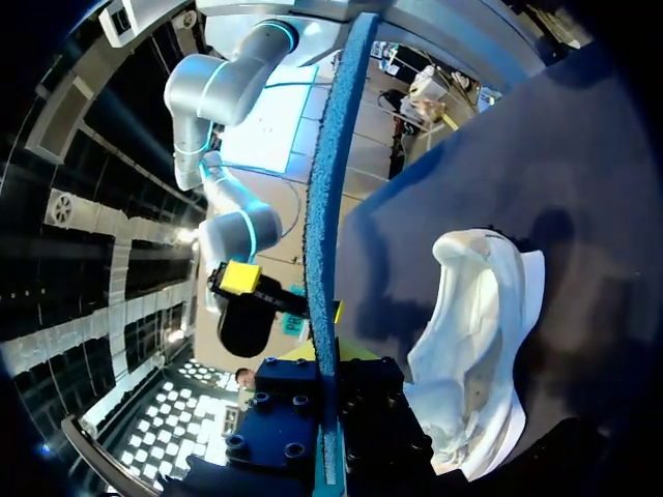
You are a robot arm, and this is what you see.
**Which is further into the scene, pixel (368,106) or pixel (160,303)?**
pixel (160,303)

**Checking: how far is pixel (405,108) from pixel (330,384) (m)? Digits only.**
2.49

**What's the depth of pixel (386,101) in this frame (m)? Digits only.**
2.13

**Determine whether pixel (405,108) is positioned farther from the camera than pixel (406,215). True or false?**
True

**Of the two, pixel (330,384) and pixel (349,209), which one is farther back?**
pixel (349,209)

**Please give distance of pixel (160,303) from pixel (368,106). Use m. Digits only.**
6.66

